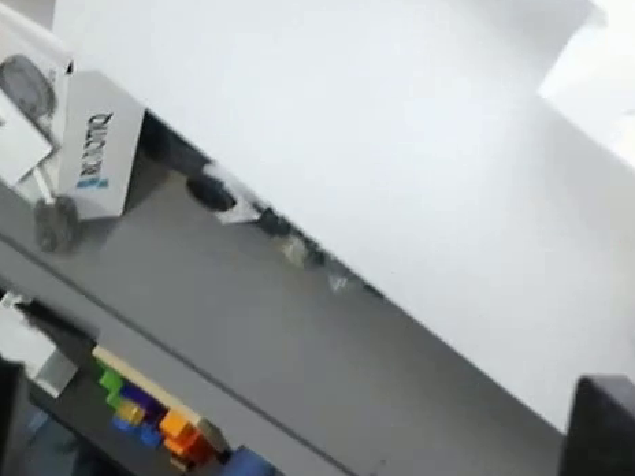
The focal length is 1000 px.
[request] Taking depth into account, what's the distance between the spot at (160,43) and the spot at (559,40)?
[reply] approx. 256 mm
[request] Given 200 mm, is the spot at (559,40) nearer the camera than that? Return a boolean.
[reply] false
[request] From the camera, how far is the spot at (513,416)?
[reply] approx. 1435 mm
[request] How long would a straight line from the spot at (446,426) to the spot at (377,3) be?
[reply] approx. 1105 mm
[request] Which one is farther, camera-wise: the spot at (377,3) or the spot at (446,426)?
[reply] the spot at (446,426)
